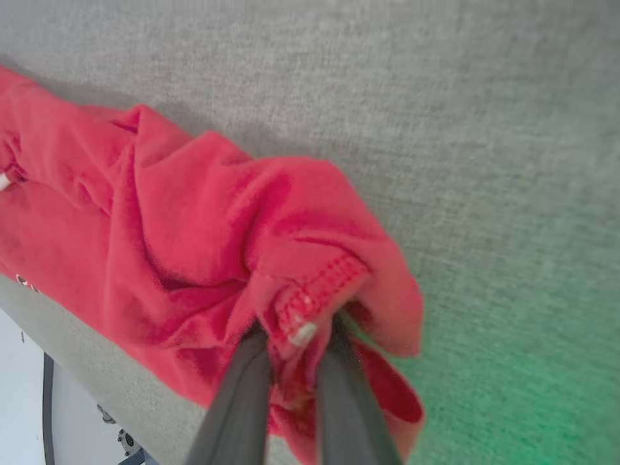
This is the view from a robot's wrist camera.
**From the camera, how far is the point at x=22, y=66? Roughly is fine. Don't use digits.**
One hundred ninety-six millimetres

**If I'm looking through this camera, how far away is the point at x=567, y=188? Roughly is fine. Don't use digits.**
Seventy-six millimetres

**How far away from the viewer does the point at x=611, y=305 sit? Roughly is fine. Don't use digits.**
Seventy-five millimetres

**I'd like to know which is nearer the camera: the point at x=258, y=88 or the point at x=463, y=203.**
The point at x=463, y=203

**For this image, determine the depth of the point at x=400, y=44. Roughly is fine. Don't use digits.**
Eighty-nine millimetres

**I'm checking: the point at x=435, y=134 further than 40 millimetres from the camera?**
Yes

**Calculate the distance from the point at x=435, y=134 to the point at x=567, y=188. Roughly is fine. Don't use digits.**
Thirty-two millimetres

